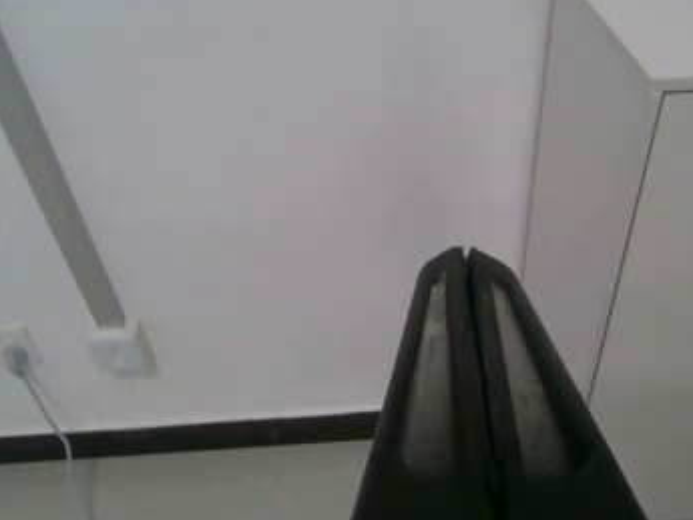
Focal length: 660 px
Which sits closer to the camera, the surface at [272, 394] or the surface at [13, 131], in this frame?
Should be the surface at [13, 131].
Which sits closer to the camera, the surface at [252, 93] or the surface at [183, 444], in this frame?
Should be the surface at [252, 93].
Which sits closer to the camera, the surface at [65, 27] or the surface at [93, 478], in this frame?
Should be the surface at [65, 27].
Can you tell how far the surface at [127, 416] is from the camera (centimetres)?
114.7 cm.
